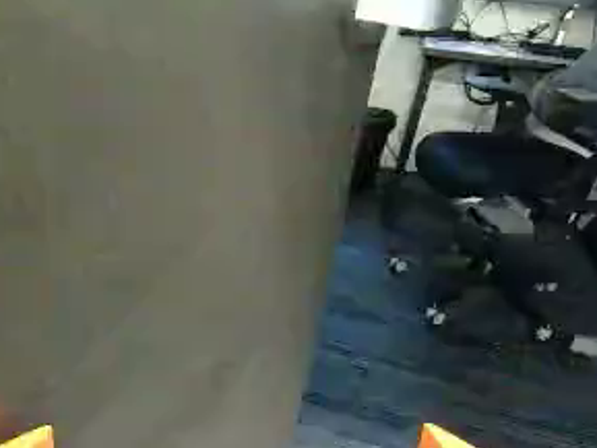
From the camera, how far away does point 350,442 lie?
1.269 metres

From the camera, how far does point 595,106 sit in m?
1.527

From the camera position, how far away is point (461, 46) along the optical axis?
96.23 inches

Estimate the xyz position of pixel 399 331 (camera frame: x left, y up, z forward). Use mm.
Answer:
(-352, -383, 1779)

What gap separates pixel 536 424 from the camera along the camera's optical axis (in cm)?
145.4

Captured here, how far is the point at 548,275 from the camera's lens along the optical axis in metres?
2.262

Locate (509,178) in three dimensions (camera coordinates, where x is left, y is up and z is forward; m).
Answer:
(-0.629, 0.122, 1.684)

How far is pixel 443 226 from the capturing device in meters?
2.684

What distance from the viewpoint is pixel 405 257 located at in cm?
232.0

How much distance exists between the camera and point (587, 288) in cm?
227.4

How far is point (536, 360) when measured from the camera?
1737mm
